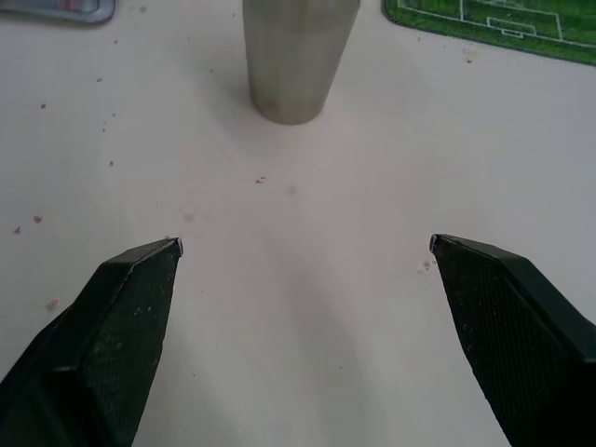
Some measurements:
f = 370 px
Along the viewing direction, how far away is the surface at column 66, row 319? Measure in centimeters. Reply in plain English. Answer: The range from the camera to the surface at column 66, row 319 is 6.1 centimeters.
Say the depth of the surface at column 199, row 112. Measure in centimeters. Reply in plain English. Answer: The camera is separated from the surface at column 199, row 112 by 22.5 centimeters.
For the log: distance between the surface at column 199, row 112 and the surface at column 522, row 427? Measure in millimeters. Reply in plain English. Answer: A straight line from the surface at column 199, row 112 to the surface at column 522, row 427 would be 215 millimeters long.
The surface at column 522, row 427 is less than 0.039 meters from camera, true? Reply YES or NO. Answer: NO
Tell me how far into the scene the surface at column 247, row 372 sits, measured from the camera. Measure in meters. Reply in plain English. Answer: Along the camera's viewing axis, the surface at column 247, row 372 is 0.161 meters out.
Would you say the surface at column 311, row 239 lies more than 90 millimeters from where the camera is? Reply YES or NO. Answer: YES
